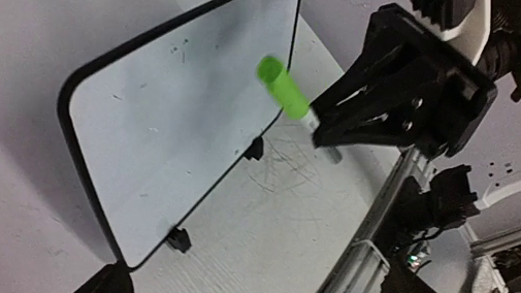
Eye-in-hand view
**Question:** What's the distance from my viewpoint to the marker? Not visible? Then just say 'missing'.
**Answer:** Approximately 154 millimetres.

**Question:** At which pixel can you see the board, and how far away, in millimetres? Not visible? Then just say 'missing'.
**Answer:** (164,122), 248 millimetres

